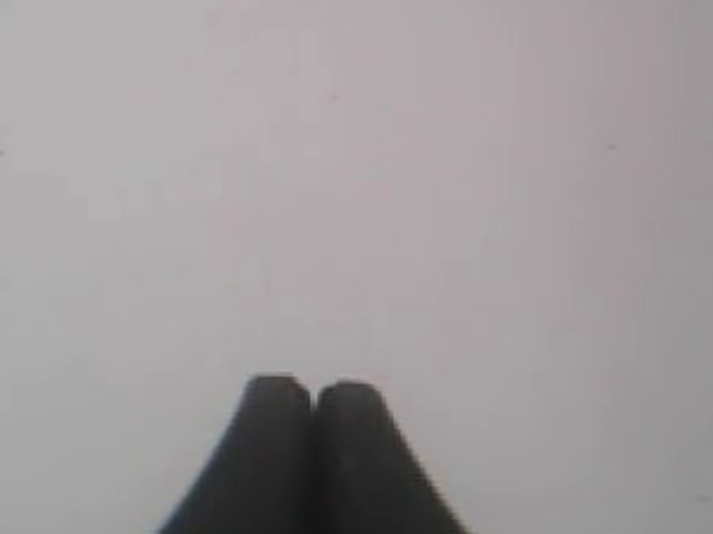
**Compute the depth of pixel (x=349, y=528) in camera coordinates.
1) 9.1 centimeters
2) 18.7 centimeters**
1

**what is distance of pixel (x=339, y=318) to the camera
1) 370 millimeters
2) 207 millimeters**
1

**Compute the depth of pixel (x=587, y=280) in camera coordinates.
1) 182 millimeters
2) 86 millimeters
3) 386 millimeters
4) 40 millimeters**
3

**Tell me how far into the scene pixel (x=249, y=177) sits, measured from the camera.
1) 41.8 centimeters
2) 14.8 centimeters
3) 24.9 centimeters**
1

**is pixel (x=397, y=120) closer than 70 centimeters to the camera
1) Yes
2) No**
1

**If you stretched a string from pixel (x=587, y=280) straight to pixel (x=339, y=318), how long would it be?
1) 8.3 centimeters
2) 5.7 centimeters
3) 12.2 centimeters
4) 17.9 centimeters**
1

